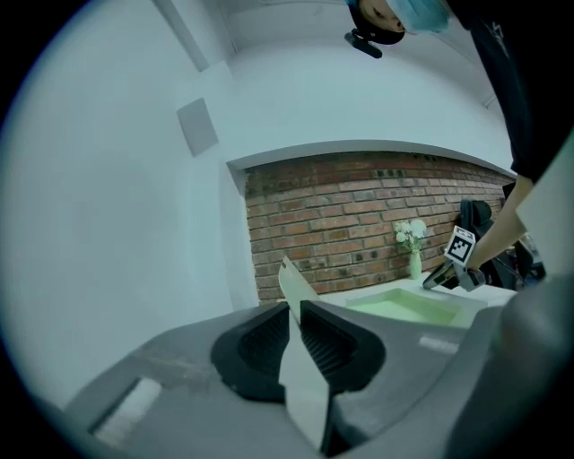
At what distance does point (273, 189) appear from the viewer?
2.129 ft

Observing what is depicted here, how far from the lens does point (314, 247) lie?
61.0 centimetres

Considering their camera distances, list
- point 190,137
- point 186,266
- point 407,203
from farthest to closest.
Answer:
point 407,203, point 190,137, point 186,266

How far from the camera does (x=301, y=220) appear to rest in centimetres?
62.5

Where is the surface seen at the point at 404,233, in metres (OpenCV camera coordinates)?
(0.486, -0.002, 0.480)

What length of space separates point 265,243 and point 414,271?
2.379 ft

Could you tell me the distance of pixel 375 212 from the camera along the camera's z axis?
59.7 centimetres

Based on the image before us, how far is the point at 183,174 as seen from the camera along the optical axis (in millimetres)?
409

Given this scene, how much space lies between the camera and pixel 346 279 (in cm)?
58.5

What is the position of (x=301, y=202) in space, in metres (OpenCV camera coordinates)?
(0.053, -0.150, 0.632)

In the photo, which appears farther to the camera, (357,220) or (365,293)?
(357,220)

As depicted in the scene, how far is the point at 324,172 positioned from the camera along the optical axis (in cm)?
63.3

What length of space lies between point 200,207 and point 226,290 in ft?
1.052

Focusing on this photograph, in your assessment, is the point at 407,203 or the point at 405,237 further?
the point at 407,203

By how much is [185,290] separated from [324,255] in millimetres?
548

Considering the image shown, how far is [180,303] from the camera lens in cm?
30.2

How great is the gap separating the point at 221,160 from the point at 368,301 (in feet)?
2.583
